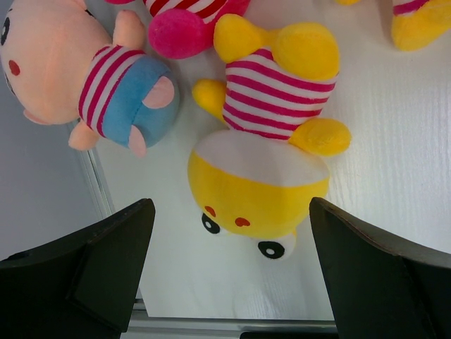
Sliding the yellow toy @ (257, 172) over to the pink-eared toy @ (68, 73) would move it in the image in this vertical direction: up.
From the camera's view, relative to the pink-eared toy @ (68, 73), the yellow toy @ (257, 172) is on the right.
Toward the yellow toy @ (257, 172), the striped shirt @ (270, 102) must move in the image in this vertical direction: down.
